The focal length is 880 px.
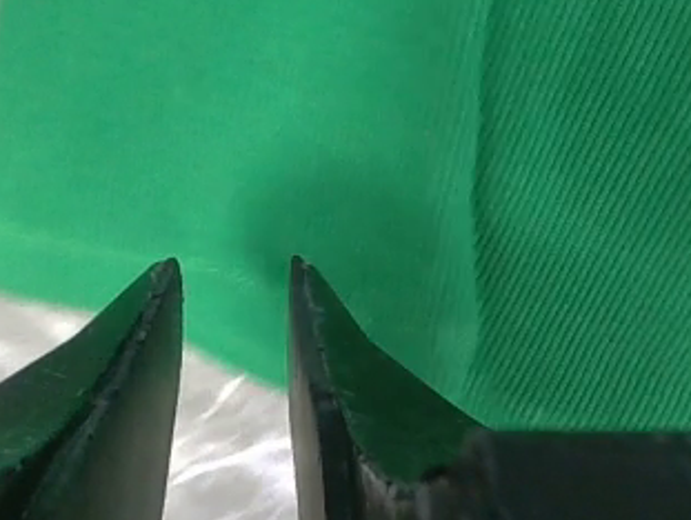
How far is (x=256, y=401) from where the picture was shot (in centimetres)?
20.1

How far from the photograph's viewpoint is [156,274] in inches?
5.54

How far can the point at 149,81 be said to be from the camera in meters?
0.170

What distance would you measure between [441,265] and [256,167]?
0.041 metres

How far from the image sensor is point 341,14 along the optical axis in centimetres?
15.9

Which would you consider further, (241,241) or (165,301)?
(241,241)

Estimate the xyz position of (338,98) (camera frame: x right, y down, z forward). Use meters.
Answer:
(-0.001, -0.031, 0.166)

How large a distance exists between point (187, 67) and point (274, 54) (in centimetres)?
1.8

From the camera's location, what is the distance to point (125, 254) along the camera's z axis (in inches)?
7.36

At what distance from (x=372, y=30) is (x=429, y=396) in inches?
3.41

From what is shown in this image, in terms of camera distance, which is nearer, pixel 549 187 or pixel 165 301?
pixel 165 301

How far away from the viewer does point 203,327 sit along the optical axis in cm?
19.2

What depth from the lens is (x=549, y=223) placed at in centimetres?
16.9

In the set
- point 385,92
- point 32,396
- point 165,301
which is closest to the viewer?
point 32,396

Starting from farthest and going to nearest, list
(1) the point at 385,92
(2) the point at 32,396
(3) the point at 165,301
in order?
(1) the point at 385,92 > (3) the point at 165,301 > (2) the point at 32,396

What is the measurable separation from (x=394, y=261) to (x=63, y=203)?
0.072 metres

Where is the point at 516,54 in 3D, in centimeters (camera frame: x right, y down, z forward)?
(3.0, -3.7, 15.6)

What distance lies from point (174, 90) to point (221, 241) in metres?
0.033

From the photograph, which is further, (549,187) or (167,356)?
(549,187)

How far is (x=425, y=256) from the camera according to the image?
175 mm

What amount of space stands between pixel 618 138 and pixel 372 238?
5.0cm

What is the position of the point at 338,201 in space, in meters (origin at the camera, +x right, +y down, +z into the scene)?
(-0.002, -0.012, 0.174)

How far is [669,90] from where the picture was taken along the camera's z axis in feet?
0.507
